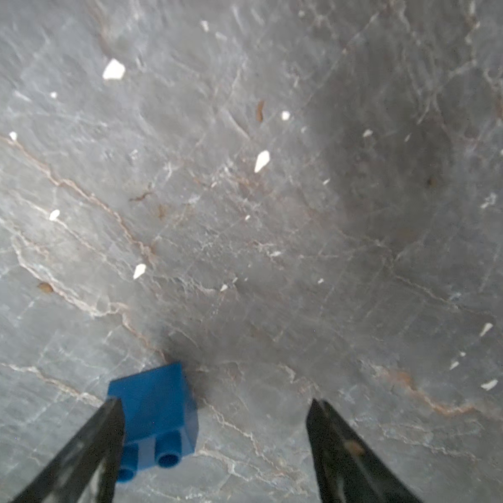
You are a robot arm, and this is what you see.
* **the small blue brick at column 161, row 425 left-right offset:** 2.2cm left
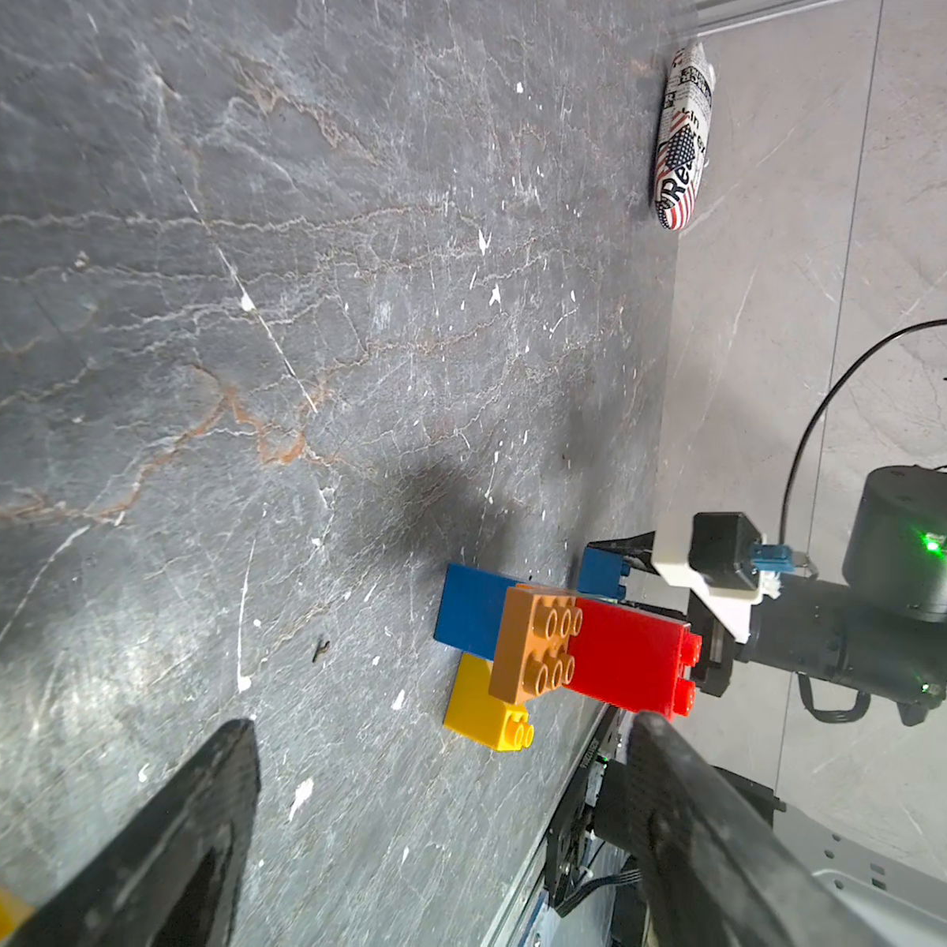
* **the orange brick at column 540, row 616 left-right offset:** 3.1cm right
